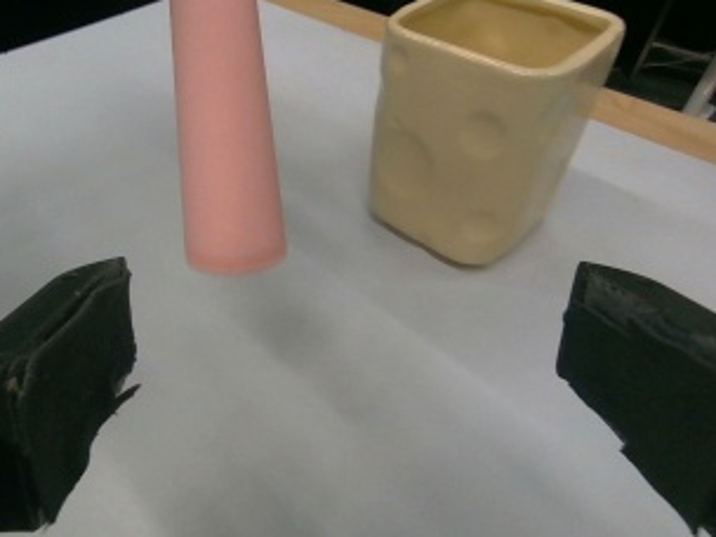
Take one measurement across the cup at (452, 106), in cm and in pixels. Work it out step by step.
Actual size ≈ 10.0 cm
Edges: (382, 78), (573, 154)
Size in the image = √((573 − 382)² + (154 − 78)²) = 206 px
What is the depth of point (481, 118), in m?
0.21
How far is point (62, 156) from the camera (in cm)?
35.3
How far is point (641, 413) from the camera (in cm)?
7.5
